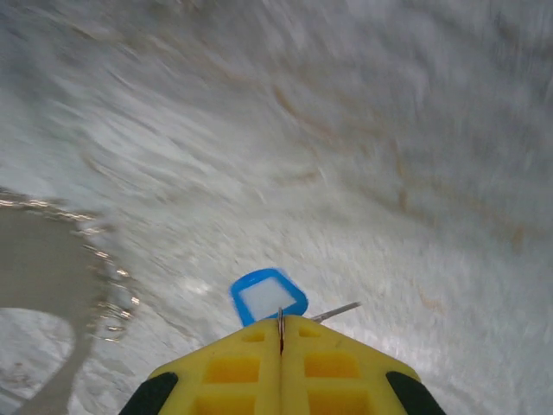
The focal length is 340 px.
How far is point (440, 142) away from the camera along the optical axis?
6.19 inches

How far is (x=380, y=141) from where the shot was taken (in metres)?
0.165

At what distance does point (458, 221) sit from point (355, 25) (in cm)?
10.7

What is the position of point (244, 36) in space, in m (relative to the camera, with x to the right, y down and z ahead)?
(-0.018, -0.092, 0.181)

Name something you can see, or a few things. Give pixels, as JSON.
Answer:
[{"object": "blue key", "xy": [268, 295]}]

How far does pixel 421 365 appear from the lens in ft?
0.544

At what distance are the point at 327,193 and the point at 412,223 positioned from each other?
0.044 meters

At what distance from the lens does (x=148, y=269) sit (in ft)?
0.682

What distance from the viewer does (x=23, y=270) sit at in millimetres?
236

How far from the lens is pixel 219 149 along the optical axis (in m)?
0.189

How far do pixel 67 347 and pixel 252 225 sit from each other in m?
0.163

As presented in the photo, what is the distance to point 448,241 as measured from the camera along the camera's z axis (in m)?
0.159

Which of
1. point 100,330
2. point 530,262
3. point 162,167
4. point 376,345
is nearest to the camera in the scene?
point 530,262

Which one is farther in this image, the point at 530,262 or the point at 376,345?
the point at 376,345

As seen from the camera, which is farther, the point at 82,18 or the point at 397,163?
the point at 82,18

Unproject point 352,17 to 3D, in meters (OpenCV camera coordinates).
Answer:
(0.037, -0.093, 0.165)

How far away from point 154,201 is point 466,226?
0.170m

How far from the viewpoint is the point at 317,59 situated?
171 mm
